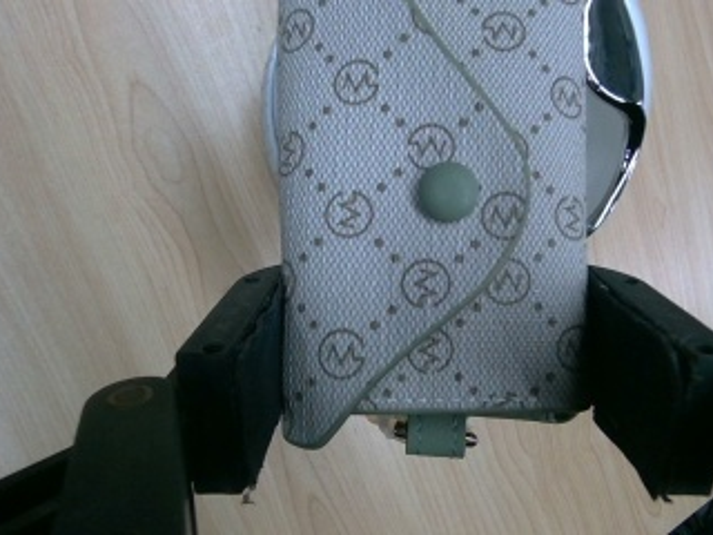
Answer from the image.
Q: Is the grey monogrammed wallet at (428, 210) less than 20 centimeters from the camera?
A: Yes
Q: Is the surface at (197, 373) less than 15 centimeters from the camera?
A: Yes
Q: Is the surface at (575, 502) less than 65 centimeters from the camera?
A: Yes
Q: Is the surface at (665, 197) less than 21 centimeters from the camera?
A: No
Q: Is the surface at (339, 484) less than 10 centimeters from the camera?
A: No
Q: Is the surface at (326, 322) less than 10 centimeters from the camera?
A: Yes
